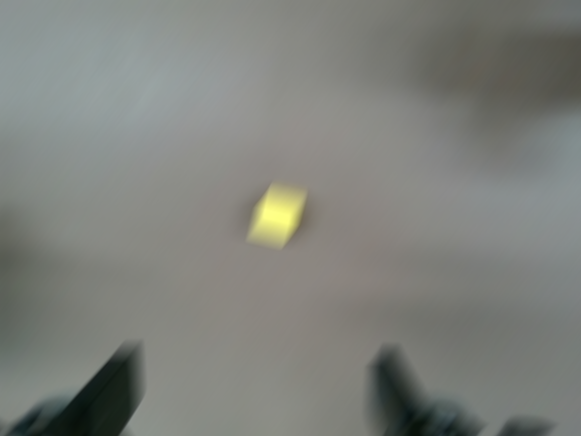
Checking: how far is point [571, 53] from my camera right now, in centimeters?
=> 51.6 centimeters
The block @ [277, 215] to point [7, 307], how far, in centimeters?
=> 45.1 centimeters
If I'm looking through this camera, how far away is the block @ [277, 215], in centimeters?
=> 51.7 centimeters
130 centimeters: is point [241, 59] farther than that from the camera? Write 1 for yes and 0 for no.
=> 0
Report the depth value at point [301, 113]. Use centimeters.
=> 54.0 centimeters
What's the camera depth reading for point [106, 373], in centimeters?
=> 12.8 centimeters
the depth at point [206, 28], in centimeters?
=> 52.4 centimeters
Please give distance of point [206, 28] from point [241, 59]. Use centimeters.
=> 6.1 centimeters
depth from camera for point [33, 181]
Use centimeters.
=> 56.8 centimeters
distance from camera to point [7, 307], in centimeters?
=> 60.5 centimeters
